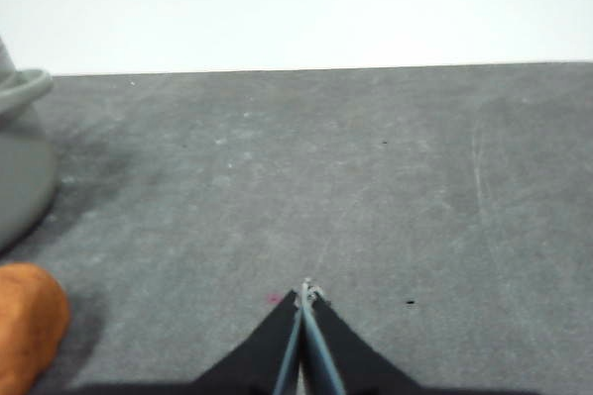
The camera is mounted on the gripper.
To point right at the potato located at 18,334, I need to shift 15 centimetres left and 7 centimetres down.
Counting only the direction the gripper points, the pot located at 12,165 is ahead of the jaw tips by 20 centimetres.
The left/right gap between the gripper fingers and the pot located at 12,165 measures 22 centimetres left.
